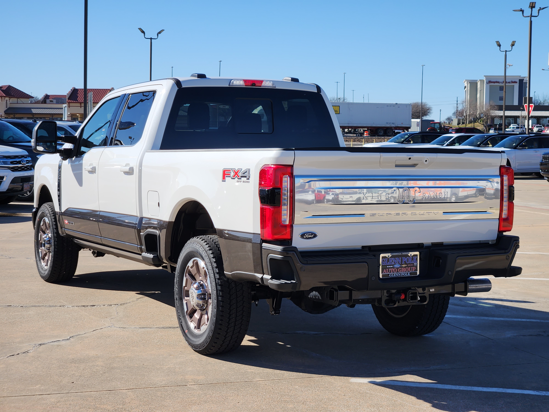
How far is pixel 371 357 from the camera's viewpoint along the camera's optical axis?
5090 mm

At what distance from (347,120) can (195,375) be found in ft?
228

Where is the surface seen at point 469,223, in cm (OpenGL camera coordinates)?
(142, -13, -480)

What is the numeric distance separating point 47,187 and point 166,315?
9.06 feet

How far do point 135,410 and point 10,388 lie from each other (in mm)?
933

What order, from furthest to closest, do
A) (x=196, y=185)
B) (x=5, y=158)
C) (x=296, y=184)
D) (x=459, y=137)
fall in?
(x=459, y=137), (x=5, y=158), (x=196, y=185), (x=296, y=184)

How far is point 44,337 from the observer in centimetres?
541

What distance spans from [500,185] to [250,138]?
2515mm

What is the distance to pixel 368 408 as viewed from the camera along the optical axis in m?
4.01

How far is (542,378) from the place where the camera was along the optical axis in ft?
15.2

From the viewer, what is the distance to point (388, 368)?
4.82m

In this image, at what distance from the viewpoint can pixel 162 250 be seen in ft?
17.9

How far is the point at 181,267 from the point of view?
5.19m

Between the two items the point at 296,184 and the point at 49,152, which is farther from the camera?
the point at 49,152

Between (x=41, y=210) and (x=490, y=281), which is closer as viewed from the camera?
(x=490, y=281)

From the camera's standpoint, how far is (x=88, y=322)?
593 centimetres

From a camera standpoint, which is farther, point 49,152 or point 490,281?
point 49,152

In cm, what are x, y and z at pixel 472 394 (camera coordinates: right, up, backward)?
(129, -123, -428)

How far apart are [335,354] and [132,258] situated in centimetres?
212

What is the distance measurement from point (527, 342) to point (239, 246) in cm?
273

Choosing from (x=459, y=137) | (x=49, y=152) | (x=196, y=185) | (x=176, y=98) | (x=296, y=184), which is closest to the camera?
(x=296, y=184)

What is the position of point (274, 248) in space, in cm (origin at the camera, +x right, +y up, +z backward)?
(0, -27, -415)

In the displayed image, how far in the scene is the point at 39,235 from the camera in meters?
7.89
